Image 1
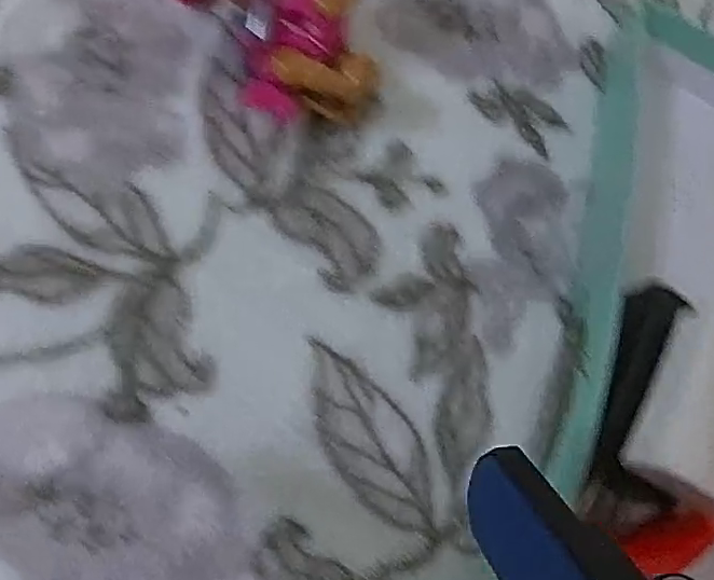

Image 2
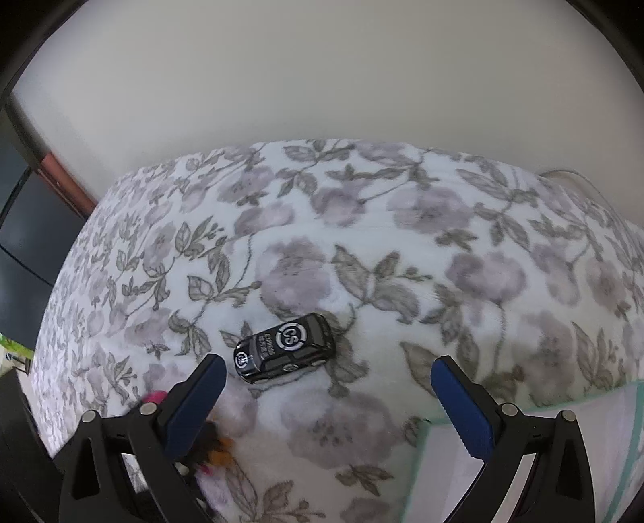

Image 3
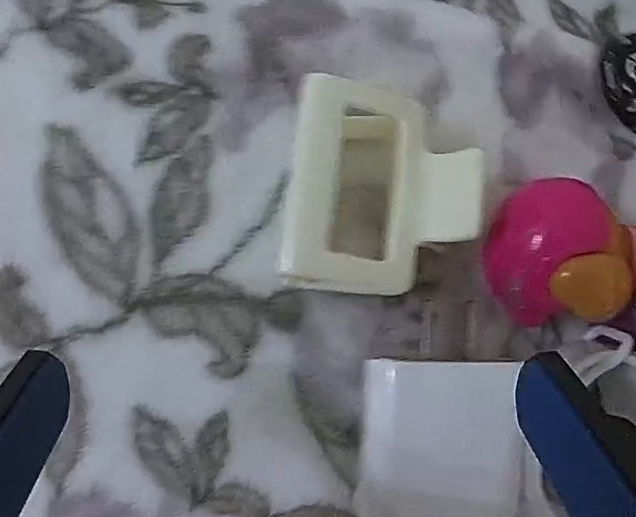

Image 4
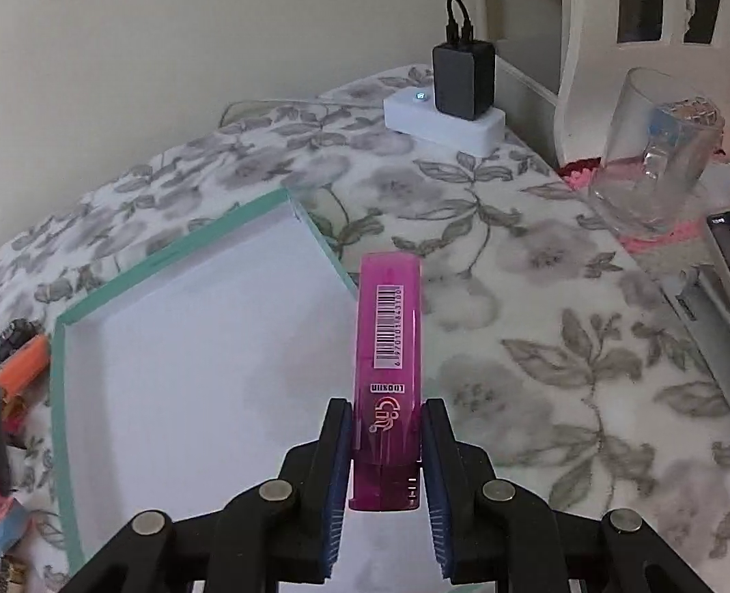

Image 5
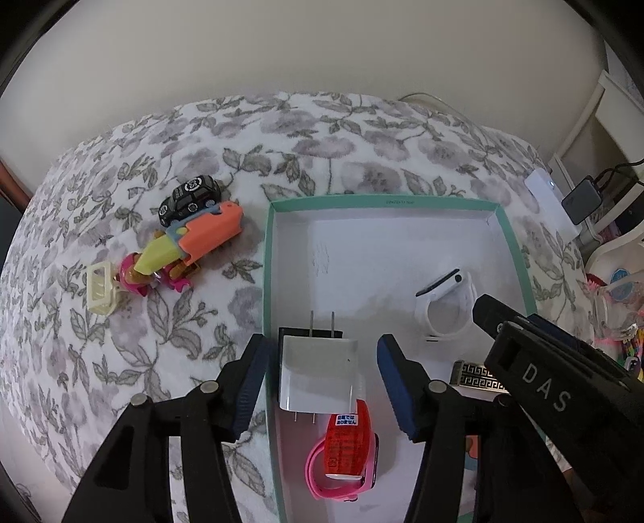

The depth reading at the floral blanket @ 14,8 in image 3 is 6.4in.
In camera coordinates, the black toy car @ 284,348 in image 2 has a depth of 5.7in.
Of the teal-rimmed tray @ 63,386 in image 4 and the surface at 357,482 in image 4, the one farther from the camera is the teal-rimmed tray @ 63,386 in image 4.
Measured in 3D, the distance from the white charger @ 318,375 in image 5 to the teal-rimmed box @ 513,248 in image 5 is 8.5in.
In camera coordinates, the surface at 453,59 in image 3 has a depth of 6.6in.
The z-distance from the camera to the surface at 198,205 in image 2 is 11.0in.
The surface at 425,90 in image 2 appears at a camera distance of 7.7in.
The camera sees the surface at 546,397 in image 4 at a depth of 8.3in.
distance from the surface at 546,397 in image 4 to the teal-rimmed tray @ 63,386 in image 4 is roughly 13.0in
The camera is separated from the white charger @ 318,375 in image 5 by 4.8in.
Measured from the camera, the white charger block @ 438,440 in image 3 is 5.1in away.
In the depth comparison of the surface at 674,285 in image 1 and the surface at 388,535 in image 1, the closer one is the surface at 388,535 in image 1.
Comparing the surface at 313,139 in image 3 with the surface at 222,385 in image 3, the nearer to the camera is the surface at 313,139 in image 3.
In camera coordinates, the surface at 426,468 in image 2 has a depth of 4.5in.
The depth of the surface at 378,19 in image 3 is 6.6in.
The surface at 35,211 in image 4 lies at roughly 18.7in from the camera.
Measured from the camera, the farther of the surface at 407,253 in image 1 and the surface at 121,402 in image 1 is the surface at 407,253 in image 1.
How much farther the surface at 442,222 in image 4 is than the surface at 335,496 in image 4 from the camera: 8.7in.
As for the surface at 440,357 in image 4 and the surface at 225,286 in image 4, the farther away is the surface at 225,286 in image 4.
